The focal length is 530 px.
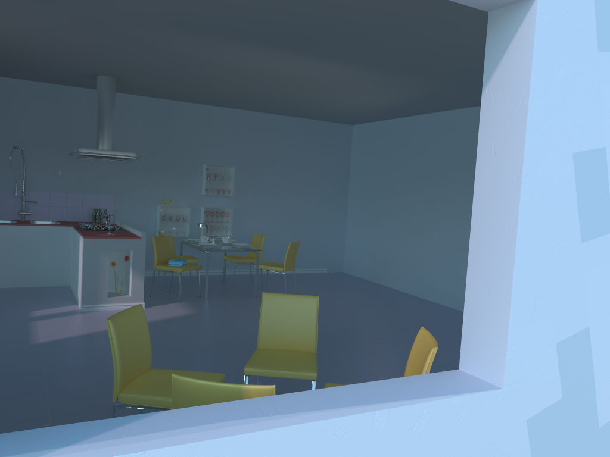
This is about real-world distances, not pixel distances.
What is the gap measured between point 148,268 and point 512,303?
6464mm

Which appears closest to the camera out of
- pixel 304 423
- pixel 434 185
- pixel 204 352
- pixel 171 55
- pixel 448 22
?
pixel 304 423

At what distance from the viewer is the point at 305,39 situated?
4097mm

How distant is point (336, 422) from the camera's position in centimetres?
143

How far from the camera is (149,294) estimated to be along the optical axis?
6.16 meters

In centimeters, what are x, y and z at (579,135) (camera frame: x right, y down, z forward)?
(94, -32, 180)

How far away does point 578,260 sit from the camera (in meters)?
1.86

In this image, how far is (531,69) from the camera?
1.67 m

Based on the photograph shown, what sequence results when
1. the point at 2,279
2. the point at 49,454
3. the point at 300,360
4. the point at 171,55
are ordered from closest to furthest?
the point at 49,454 → the point at 300,360 → the point at 171,55 → the point at 2,279

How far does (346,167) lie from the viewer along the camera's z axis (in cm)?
890

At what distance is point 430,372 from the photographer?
4.06 metres

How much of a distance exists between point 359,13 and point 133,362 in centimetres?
253

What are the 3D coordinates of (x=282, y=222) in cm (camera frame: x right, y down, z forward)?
(-37, -9, 842)

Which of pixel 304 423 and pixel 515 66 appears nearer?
pixel 304 423

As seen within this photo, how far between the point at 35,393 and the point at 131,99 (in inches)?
192

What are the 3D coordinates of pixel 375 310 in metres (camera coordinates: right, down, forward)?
(0.82, 0.95, 6.16)

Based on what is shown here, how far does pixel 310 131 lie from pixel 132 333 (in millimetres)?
6386

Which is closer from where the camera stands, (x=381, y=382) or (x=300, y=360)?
(x=381, y=382)

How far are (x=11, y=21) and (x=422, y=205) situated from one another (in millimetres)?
5092

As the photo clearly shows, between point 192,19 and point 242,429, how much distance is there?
3.22m

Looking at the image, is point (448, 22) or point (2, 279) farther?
point (2, 279)

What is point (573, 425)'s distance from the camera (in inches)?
76.1

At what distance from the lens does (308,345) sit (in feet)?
10.3
